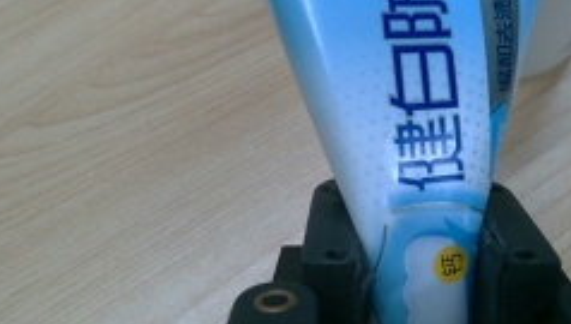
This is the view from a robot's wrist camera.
- Please tell me the depth of the toothpaste tube located at x=411, y=82 as seen from the camera. I need it in mm. Leave out the unit.
= 79
- So how far away from us is pixel x=39, y=322 in this picture? I need it in mm. Leave out the unit.
= 204
- Find the real distance, not the image one, between the toothpaste tube located at x=411, y=82 and pixel x=185, y=20. I need it in mm. Leave out the unit.
= 170
- What distance separates pixel x=445, y=159 from the camera? I need it in mm. Leave out the unit.
= 80
- At what distance from the camera does pixel x=49, y=78 appear? I need it in mm. Leave out the unit.
= 236
- Estimate how far from the lens pixel x=370, y=66 is. I need it in mm. Leave out the unit.
= 79
